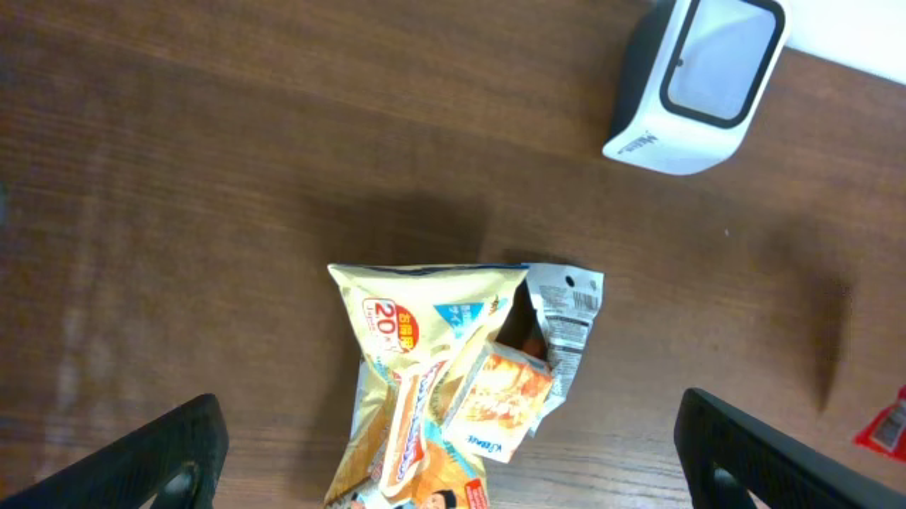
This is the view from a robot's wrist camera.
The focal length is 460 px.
Input: How far does the TCP still need to travel forward to reach the level of the yellow snack bag @ [429, 310]? Measure in inches. Format: JSON
Output: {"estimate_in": 6.7}
Input: Lateral shift needed to align the end effector with the yellow snack bag @ [429, 310]? Measure in inches. Format: JSON Count right as positive.
Output: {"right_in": -0.6}
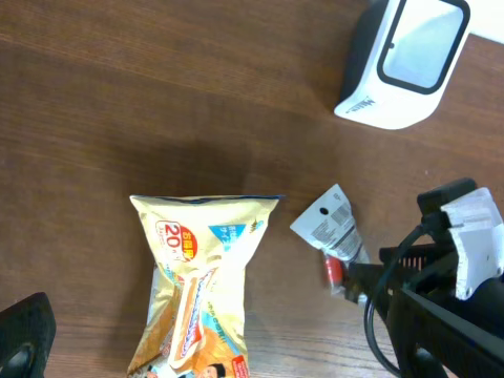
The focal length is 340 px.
Input: How far does the TCP still need to travel forward to reach the level of the yellow snack bag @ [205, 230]? Measure in inches. Format: JSON
Output: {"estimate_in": 6.7}
Input: Lateral shift needed to align the end effector with the yellow snack bag? Measure in inches. Format: JSON Count right as positive.
Output: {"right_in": -0.6}
